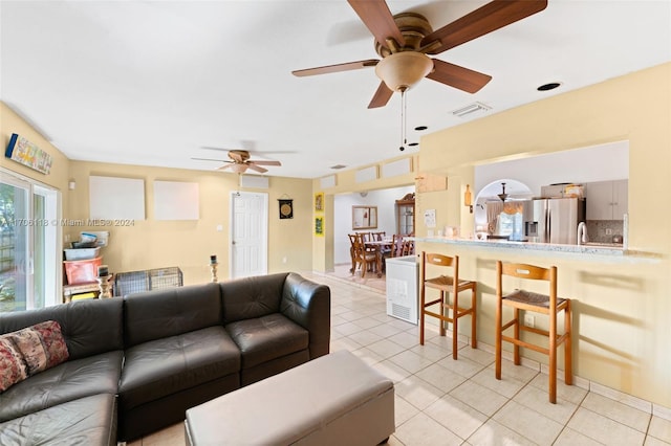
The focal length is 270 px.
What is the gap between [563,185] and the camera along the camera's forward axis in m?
4.86

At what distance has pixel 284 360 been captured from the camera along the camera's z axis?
2.31 metres

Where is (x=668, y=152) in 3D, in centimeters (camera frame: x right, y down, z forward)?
(223, -47, 182)

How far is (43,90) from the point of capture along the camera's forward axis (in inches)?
85.1

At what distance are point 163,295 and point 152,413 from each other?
901 millimetres

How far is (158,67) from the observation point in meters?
1.86

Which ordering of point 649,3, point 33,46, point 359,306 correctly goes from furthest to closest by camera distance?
point 359,306 → point 33,46 → point 649,3

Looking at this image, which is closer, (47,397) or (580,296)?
(47,397)

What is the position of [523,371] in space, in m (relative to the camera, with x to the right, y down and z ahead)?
(1.69, 1.33, 2.45)

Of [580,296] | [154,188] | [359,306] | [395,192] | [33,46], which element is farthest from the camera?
[395,192]

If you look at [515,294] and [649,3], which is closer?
[649,3]

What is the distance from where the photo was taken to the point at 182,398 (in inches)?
72.6

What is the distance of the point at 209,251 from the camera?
565 cm

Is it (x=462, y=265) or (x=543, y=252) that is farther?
(x=462, y=265)

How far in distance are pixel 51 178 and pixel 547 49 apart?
5.48 metres

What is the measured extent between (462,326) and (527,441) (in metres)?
1.41

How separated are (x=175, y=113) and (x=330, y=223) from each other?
434 centimetres

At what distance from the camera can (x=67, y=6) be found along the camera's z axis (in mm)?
1320

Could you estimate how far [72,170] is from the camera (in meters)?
4.49

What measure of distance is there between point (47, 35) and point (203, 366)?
2200 millimetres

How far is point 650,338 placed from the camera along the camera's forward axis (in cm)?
193

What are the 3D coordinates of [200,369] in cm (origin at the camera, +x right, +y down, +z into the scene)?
(-93, 101, 188)

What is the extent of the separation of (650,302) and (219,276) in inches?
240
